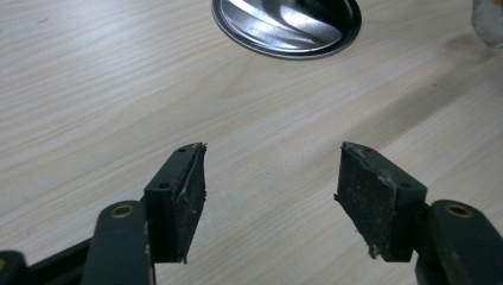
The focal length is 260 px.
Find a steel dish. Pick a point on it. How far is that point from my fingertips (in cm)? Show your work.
Where the fingertips would meet: pixel (273, 159), depth ≈ 11.4 cm
Steel dish: pixel (287, 27), depth ≈ 24.5 cm
Ahead = object depth - fingertip depth = 24.5 - 11.4 = 13.1 cm
Right of the fingertips ≈ 2.5 cm
Down from the fingertips ≈ -11.7 cm
Distance = √(ahead² + right² + down²) = √(13.1² + 2.5² + (-11.7)²) = 17.7 cm
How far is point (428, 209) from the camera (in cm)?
6.7
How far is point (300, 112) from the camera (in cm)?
20.3
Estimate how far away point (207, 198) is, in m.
0.16
